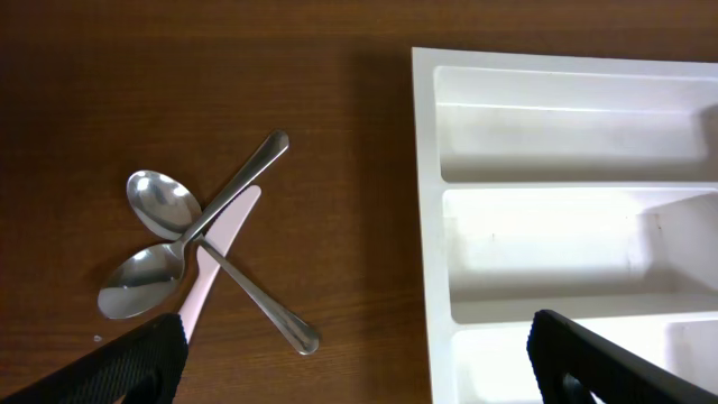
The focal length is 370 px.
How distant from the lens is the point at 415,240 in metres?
0.311

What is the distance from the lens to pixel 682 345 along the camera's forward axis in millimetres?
311

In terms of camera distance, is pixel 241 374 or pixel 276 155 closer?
pixel 241 374

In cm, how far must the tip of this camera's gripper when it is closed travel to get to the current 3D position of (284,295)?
20.7

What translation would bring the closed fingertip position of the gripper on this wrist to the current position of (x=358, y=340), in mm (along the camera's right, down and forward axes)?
(-1, 75, 193)

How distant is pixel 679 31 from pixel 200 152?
1.681 ft

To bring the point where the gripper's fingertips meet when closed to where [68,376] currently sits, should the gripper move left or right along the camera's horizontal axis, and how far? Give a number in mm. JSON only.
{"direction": "left", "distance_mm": 49}

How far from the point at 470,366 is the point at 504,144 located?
0.650 ft

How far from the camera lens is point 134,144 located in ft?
0.994

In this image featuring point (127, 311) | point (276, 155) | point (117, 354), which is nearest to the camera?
point (117, 354)

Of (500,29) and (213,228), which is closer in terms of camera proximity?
(213,228)

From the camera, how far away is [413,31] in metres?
0.357

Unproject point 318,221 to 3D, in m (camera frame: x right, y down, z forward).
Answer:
(-0.035, 0.015, 0.305)

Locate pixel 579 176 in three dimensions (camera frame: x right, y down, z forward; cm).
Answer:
(20.6, -2.5, 34.0)

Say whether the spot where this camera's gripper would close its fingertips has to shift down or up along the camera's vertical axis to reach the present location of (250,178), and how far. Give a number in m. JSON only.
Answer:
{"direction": "up", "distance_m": 0.054}

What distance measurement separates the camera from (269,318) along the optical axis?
0.284m

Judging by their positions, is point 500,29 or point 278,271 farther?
point 500,29

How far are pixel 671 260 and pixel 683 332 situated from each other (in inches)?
2.44

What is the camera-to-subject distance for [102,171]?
295 millimetres

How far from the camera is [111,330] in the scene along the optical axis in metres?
0.270

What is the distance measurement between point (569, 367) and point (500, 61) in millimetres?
276

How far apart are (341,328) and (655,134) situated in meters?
0.360

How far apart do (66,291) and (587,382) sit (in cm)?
33.5

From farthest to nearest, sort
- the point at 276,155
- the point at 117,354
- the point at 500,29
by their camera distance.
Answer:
1. the point at 500,29
2. the point at 276,155
3. the point at 117,354

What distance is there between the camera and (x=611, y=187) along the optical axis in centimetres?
28.8

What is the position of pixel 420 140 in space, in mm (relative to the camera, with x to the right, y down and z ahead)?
(45, -47, 273)

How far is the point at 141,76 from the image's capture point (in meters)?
0.317
